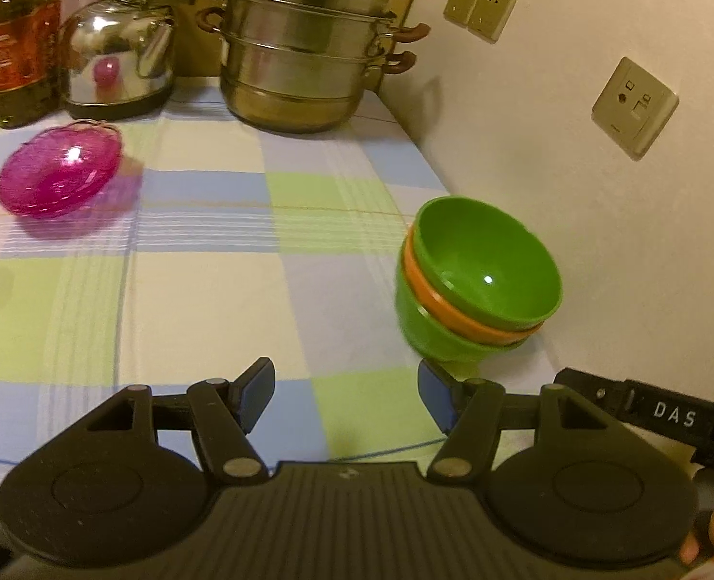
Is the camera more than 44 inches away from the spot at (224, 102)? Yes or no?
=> No
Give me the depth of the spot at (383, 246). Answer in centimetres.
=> Approx. 43.6 centimetres
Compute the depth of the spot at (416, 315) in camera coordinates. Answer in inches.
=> Approx. 11.6 inches
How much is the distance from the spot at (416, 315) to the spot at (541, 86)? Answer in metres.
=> Approx. 0.355 metres
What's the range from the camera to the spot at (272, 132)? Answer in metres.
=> Approx. 0.528 metres
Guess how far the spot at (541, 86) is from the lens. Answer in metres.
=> Approx. 0.371 metres
